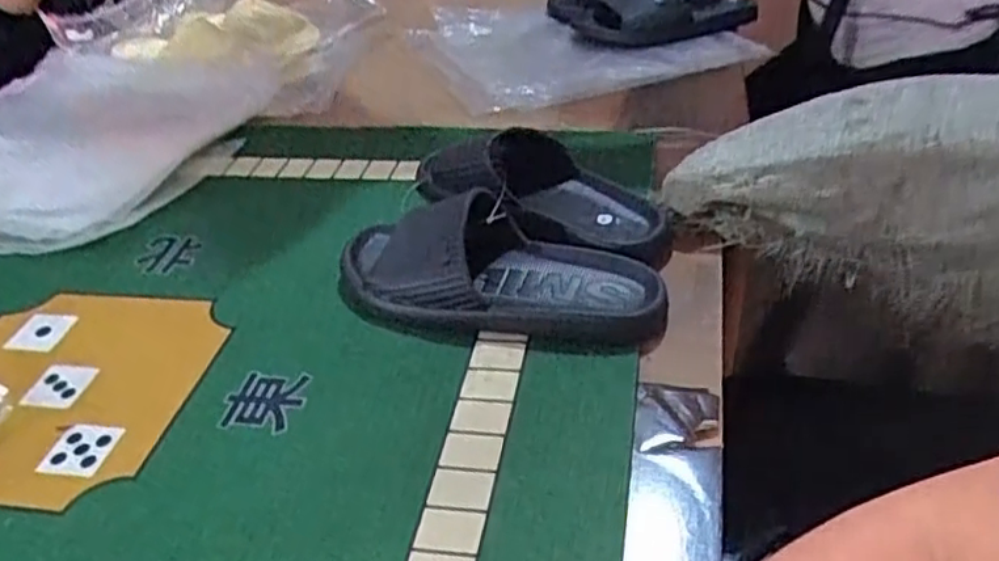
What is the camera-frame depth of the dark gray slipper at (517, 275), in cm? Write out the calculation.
Opposite edges: (341, 254), (664, 281)
Real size across the view ≈ 25.7 cm
Size in the image = √((664 - 341)² + (281 - 254)²) = 324 px
Focal length ≈ 800 px
Depth = focal length × real size / size in the image = 800 × 25.7 / 324 = 63.5 cm
